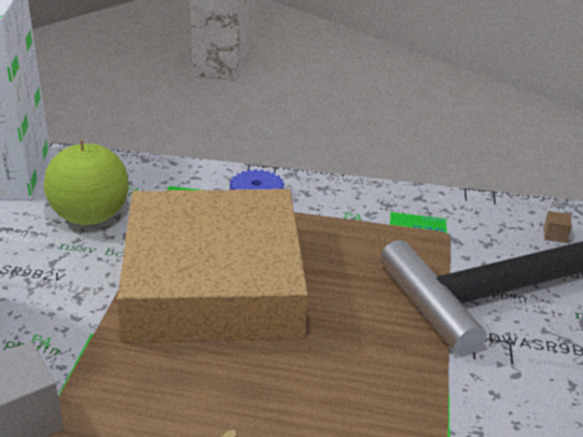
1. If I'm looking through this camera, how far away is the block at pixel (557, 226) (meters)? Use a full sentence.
The camera depth at the block at pixel (557, 226) is 0.697 m.
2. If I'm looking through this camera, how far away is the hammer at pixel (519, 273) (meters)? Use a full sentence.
The camera depth at the hammer at pixel (519, 273) is 0.631 m.
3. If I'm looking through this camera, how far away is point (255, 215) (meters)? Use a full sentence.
The camera depth at point (255, 215) is 0.643 m.
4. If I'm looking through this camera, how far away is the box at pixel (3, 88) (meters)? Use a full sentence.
The camera depth at the box at pixel (3, 88) is 0.659 m.
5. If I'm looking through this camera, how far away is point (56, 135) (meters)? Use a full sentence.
The camera depth at point (56, 135) is 2.664 m.
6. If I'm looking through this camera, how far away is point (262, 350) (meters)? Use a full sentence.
The camera depth at point (262, 350) is 0.577 m.
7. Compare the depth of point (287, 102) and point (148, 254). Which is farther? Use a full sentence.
Comparing point (287, 102) with point (148, 254), the object at greater depth is point (287, 102).
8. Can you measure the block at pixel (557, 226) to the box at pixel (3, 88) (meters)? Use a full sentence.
The box at pixel (3, 88) lies at a distance from the block at pixel (557, 226) of about 0.489 m.
